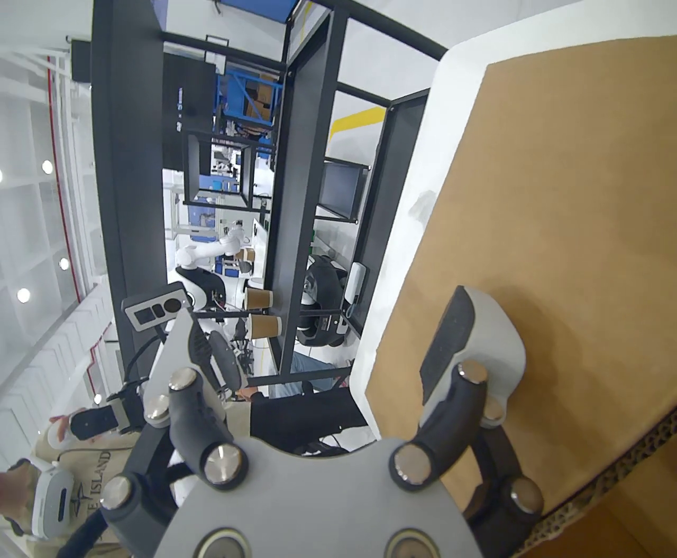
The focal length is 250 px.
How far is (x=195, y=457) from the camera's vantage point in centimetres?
6.0

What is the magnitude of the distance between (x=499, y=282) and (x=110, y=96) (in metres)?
0.516

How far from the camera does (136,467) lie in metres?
0.066

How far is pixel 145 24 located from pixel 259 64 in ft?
0.830

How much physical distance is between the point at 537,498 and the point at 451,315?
0.051 m

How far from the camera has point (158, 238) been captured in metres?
0.585

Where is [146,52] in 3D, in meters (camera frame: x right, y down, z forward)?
(-0.340, -0.433, 0.430)

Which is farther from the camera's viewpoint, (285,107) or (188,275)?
(188,275)

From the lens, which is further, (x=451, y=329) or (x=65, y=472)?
(x=65, y=472)

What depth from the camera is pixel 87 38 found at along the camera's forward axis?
211.8cm

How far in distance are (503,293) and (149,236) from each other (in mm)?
633

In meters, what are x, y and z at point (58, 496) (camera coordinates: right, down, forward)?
(-0.581, 0.459, 0.491)

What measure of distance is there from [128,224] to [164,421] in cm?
48.5

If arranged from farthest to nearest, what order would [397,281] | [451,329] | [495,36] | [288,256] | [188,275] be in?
[188,275] > [288,256] > [397,281] > [495,36] > [451,329]

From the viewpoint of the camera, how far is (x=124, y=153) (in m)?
0.395

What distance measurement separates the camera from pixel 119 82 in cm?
34.7

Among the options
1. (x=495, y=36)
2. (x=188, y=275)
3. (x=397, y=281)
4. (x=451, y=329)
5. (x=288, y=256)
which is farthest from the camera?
(x=188, y=275)

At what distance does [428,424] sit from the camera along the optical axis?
0.209 feet

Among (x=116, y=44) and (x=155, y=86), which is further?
(x=155, y=86)

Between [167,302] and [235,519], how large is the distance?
0.285 meters

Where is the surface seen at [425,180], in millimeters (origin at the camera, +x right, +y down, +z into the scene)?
(136, -142, 353)

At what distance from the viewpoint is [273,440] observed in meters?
0.747

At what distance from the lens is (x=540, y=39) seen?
204 millimetres
